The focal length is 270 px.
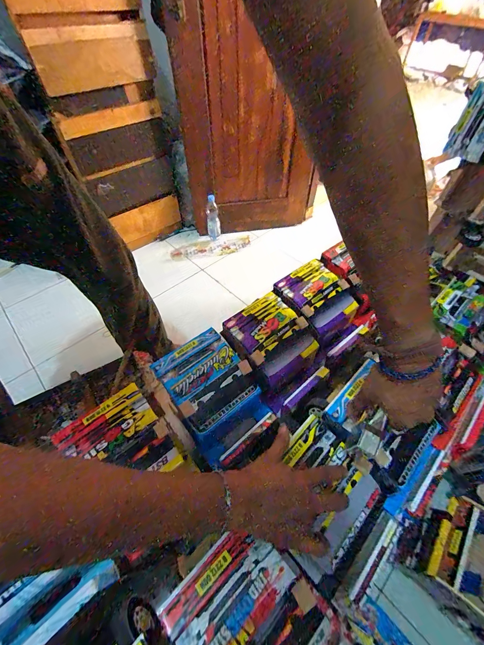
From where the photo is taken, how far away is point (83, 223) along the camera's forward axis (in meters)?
0.534

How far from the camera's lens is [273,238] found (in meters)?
1.481

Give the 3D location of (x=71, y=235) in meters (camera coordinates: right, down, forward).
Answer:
(-0.335, -0.170, 0.532)

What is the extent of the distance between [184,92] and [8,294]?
1085 millimetres

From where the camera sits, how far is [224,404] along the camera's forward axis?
478 millimetres

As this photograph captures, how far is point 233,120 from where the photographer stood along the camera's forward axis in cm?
109.1

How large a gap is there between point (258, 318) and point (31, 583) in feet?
1.633

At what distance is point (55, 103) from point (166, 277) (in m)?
0.705

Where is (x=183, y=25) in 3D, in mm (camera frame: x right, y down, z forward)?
(-190, -973, 888)

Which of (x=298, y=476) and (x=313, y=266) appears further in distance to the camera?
(x=313, y=266)

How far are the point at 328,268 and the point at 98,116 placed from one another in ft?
3.325

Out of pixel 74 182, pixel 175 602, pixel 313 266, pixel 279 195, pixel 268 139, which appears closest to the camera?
pixel 175 602

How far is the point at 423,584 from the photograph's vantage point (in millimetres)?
586

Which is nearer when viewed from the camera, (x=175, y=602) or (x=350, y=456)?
(x=175, y=602)

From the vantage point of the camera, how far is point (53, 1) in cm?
75.4

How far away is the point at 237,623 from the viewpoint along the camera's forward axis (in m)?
0.295

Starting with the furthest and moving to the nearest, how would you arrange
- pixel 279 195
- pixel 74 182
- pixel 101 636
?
1. pixel 279 195
2. pixel 74 182
3. pixel 101 636

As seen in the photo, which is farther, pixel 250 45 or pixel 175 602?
pixel 250 45

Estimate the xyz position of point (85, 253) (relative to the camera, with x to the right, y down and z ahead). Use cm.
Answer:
(-32.0, -14.1, 55.6)

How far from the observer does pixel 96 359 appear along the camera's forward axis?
1286mm

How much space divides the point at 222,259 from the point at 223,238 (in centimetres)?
13.7

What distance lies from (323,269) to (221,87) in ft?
2.857

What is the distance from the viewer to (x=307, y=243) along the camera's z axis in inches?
59.48
